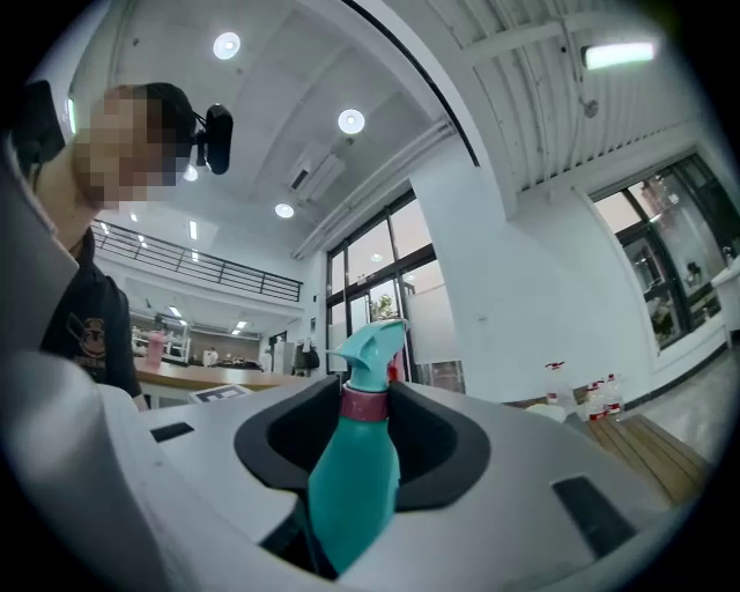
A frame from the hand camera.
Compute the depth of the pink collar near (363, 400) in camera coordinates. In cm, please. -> 9.0 cm
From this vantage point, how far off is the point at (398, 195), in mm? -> 3712 mm
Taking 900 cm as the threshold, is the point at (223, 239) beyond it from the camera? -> no
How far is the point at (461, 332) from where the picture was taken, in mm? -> 2229 mm
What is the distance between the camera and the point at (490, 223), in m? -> 2.115 m
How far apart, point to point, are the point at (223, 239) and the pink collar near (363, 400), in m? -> 5.922 m
